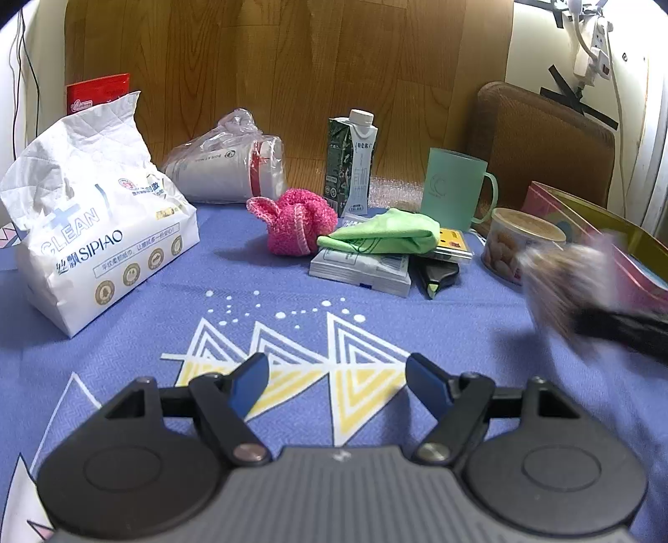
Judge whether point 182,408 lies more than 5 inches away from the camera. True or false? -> False.
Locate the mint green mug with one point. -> 453,190
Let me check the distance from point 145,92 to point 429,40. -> Around 17.5 inches.
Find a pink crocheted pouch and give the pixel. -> 292,226
